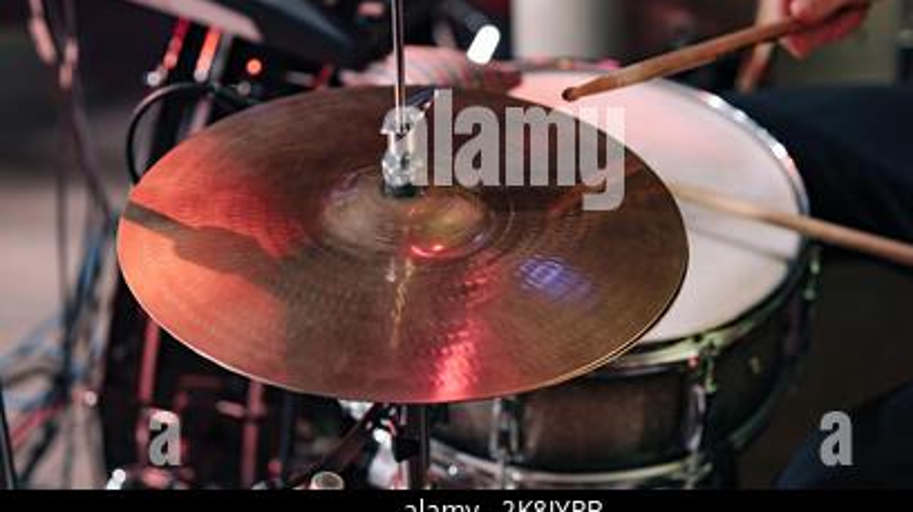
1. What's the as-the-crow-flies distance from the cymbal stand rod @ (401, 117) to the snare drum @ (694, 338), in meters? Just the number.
0.284
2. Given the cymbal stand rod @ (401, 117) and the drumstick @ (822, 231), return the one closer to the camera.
cymbal stand rod
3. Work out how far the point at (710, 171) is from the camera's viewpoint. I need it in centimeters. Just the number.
167.0
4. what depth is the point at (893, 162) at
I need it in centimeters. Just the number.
174.6
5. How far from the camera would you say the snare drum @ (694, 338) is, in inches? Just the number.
59.2
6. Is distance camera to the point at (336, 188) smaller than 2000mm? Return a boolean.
true
